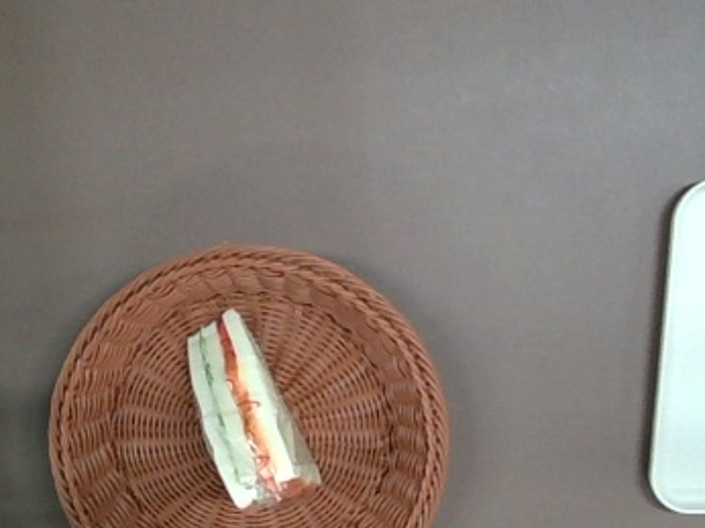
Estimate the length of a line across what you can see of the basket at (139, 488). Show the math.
True size ≈ 29.2 cm
Edge pixels: (49, 439), (447, 439)
Apparent size = 447 − 49 = 398 px
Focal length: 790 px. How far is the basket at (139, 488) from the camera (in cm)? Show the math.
Depth = focal length × true size ÷ apparent size = 790 × 29.2 ÷ 398 = 58.0 cm
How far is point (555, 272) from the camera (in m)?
0.614
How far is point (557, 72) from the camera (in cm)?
58.8
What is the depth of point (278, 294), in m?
0.596
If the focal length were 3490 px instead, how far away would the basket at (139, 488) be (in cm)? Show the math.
Depth = focal length × true size ÷ apparent size = 3490 × 29.2 ÷ 398 = 256.1 cm
